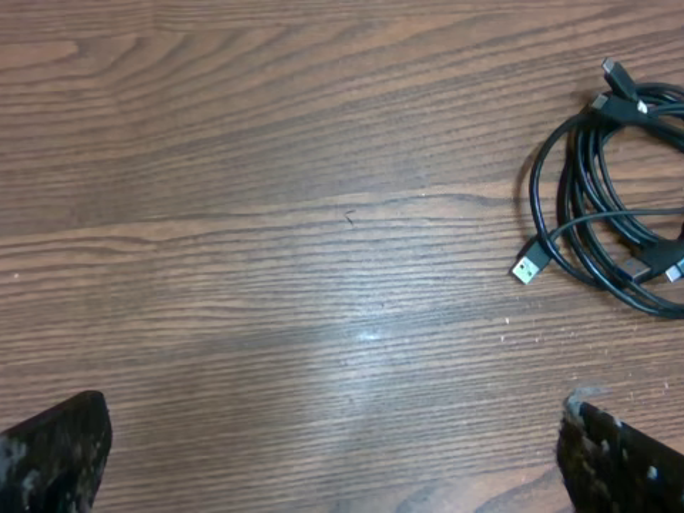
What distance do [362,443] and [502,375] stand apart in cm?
8.6

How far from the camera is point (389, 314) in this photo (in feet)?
0.851

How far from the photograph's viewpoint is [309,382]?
24.8 centimetres

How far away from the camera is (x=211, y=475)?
0.767ft

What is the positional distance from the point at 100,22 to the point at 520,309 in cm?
31.2

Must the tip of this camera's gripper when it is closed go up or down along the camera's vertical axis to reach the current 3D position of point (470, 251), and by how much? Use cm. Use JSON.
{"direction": "up", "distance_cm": 3.7}

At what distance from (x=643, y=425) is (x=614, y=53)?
0.239 metres

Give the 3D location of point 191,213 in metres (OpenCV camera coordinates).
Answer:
(-0.086, -0.025, 0.264)

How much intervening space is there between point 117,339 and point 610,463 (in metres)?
0.235

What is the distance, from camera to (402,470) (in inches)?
9.50

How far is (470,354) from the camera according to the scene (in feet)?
0.847

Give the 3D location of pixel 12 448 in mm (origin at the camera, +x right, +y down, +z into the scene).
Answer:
(-49, 28, 68)

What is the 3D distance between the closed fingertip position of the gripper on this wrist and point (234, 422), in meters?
0.164

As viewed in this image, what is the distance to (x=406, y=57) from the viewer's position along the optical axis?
0.979 ft

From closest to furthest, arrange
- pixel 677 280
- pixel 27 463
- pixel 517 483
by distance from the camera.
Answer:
pixel 27 463
pixel 517 483
pixel 677 280

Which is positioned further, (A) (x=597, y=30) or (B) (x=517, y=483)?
(A) (x=597, y=30)

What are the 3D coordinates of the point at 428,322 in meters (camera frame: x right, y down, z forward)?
(0.048, 0.037, 0.260)

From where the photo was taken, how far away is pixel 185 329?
0.249 m

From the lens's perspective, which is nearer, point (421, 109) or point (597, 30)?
point (421, 109)

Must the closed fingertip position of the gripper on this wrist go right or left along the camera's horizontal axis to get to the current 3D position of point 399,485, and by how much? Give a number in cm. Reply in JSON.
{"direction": "right", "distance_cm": 3.1}

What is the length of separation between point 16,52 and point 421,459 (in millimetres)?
336

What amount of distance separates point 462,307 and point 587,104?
0.161 metres

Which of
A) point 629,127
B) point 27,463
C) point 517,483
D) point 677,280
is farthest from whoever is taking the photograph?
point 629,127

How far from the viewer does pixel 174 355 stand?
0.806ft

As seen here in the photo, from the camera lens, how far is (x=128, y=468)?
23.1 cm

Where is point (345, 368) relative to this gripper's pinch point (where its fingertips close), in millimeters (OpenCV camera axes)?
(3, 27, 156)

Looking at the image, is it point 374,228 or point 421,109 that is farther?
point 421,109
